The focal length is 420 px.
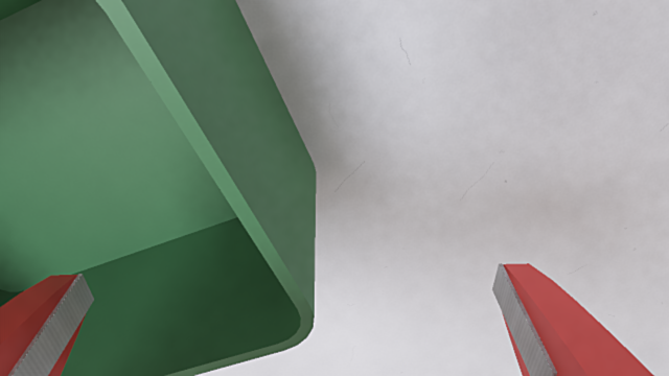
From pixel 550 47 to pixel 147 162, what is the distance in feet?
0.413

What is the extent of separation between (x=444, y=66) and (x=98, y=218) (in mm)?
124

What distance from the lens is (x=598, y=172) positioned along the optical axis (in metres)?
0.145

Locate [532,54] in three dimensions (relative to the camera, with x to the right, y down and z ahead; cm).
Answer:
(5.7, -3.9, 12.2)

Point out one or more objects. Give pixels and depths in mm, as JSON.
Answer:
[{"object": "bin", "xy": [147, 186], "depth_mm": 139}]

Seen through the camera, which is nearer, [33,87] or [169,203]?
[33,87]

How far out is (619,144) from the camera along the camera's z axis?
5.47 inches

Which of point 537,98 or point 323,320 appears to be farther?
point 323,320

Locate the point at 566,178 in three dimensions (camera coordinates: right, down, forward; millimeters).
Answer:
(80, -3, 146)

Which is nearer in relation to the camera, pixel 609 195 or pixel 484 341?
pixel 609 195

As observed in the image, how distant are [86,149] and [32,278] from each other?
6.5 cm

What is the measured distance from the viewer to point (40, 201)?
0.461 feet

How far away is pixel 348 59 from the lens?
121 millimetres

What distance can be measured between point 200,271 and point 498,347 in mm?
143

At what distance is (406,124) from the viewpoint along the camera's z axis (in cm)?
13.3

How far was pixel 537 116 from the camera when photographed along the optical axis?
0.435 feet

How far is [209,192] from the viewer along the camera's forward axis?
5.54 inches

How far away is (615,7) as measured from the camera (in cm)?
11.6
